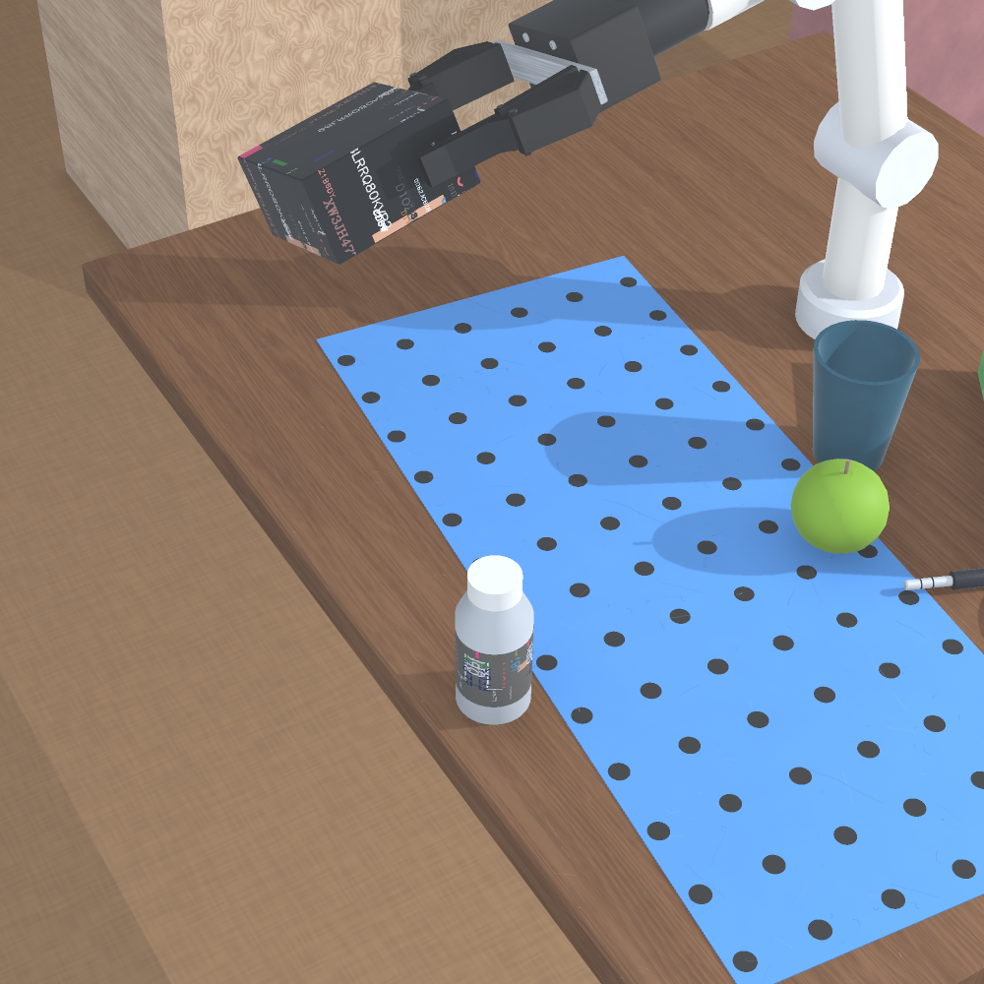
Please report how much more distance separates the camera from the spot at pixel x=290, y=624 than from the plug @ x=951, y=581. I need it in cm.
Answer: About 108.9 centimeters
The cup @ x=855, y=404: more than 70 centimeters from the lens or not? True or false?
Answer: True
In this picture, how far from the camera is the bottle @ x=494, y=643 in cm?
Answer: About 99.7 centimeters
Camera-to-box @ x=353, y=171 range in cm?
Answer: About 93.1 centimeters
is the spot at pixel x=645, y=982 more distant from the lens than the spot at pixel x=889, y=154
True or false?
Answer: False
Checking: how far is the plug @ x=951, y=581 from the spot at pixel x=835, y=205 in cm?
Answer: About 28.7 centimeters
